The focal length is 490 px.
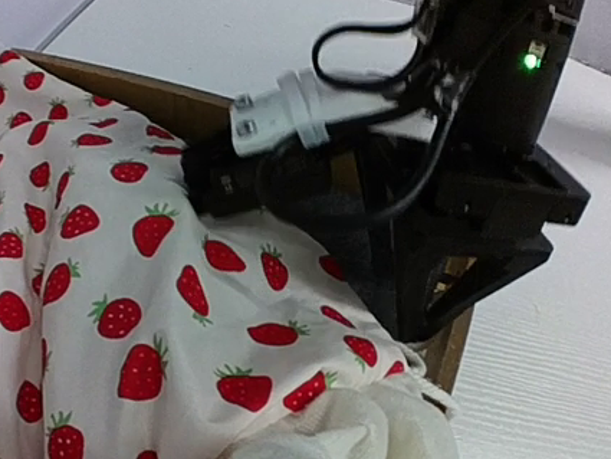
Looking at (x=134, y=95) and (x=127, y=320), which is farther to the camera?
(x=134, y=95)

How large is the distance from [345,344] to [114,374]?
74 millimetres

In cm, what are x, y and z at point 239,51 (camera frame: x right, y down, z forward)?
(-6.7, -19.0, 49.5)

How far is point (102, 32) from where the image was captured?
1.673 feet

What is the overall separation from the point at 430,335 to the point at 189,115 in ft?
0.61

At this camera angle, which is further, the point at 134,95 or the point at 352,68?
the point at 352,68

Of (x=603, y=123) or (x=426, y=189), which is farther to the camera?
(x=603, y=123)

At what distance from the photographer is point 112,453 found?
0.428 ft

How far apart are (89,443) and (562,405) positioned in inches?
12.68

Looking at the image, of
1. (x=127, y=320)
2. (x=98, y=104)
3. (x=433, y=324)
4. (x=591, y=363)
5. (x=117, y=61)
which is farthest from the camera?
(x=117, y=61)

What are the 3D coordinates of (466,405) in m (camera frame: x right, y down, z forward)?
(0.113, 0.118, 0.312)

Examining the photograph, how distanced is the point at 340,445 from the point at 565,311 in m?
0.31

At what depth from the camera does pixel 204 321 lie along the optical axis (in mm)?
152

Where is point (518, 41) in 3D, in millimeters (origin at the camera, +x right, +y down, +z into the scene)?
(73, -63, 147)

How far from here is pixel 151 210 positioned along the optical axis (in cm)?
18.6

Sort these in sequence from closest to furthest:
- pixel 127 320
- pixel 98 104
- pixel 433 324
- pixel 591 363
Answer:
pixel 127 320
pixel 433 324
pixel 98 104
pixel 591 363

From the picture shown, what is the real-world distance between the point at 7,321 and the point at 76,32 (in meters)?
0.46

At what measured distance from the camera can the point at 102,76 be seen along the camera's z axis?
0.29 metres

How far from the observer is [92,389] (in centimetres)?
14.2

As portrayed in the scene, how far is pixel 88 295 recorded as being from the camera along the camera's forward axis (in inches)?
6.47

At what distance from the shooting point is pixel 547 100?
6.37 inches

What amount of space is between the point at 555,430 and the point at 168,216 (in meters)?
0.30

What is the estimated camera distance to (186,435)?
0.395 feet
